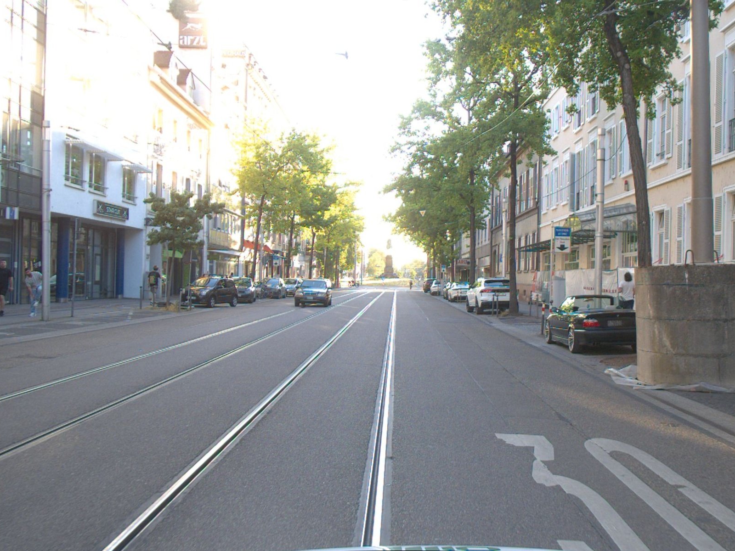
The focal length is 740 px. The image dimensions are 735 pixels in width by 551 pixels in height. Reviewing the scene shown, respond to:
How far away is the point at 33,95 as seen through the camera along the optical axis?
29282 millimetres

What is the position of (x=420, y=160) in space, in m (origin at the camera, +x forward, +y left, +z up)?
(48.28, -3.45, 7.19)

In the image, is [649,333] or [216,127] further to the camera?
[216,127]

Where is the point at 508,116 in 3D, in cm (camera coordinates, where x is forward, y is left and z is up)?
(3133, -603, 646)

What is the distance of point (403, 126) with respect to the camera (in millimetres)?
48814

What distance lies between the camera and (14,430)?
7222 mm

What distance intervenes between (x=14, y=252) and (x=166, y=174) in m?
14.7

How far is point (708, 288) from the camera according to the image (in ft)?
36.2

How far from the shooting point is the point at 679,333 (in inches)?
435

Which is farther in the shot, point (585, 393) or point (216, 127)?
point (216, 127)

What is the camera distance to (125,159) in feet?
116

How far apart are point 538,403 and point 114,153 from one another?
103 feet

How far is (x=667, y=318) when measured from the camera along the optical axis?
452 inches

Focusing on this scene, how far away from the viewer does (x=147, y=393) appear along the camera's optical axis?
30.8 ft

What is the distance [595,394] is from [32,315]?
2050 centimetres

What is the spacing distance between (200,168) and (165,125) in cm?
835

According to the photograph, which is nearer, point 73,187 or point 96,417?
point 96,417

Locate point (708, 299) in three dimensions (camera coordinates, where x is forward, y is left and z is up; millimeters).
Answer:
(11027, -5172, -350)

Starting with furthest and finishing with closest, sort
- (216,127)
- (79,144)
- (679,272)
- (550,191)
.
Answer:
1. (216,127)
2. (550,191)
3. (79,144)
4. (679,272)

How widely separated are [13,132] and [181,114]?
19809 mm

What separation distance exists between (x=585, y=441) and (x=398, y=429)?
1.84 metres

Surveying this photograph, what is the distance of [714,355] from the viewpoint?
11023mm

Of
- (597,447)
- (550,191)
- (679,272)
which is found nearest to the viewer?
(597,447)
